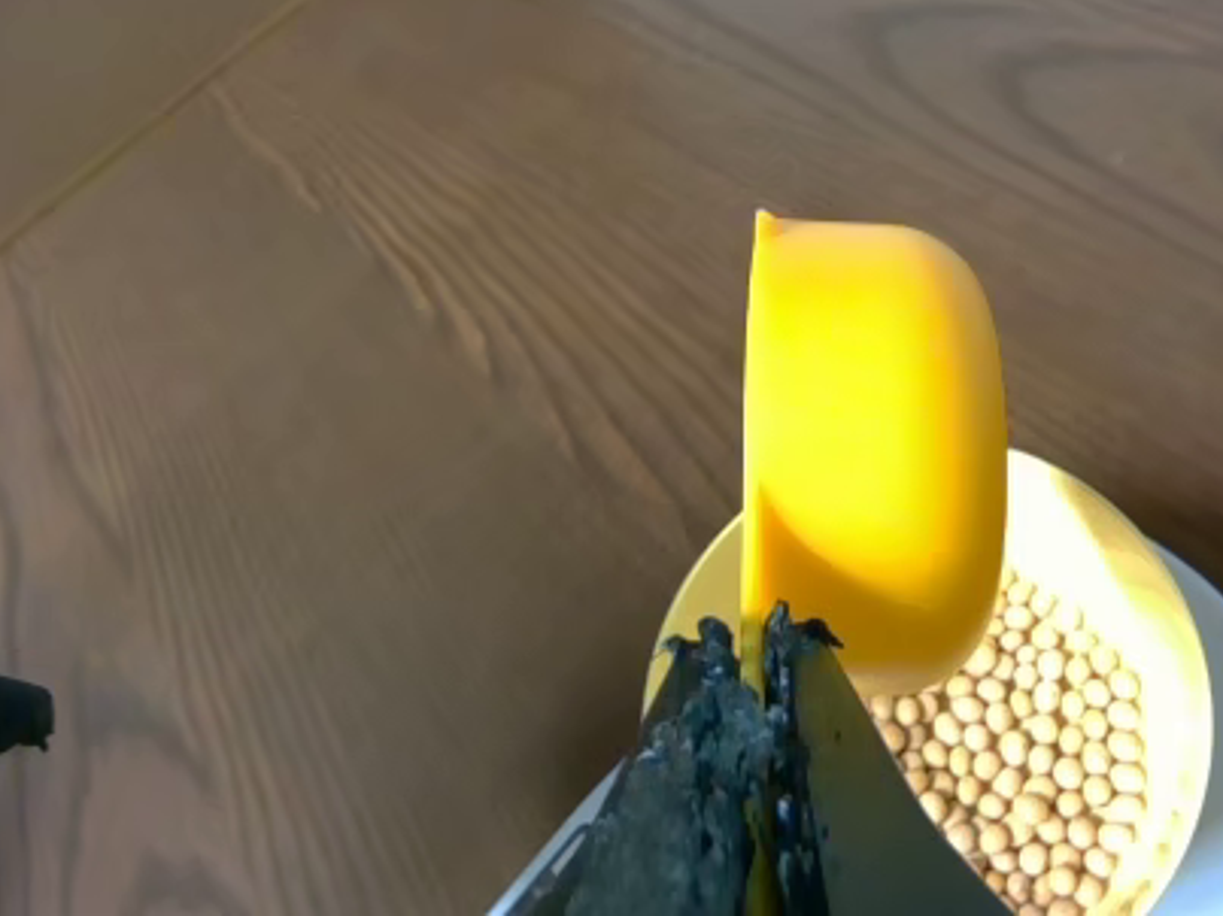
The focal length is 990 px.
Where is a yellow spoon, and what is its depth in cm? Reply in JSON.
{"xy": [872, 435], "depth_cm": 10.9}
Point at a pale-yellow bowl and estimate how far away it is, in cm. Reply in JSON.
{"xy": [1075, 547], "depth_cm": 22.2}
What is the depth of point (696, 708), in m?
0.078
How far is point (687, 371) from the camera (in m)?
0.395
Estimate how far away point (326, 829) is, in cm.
33.5
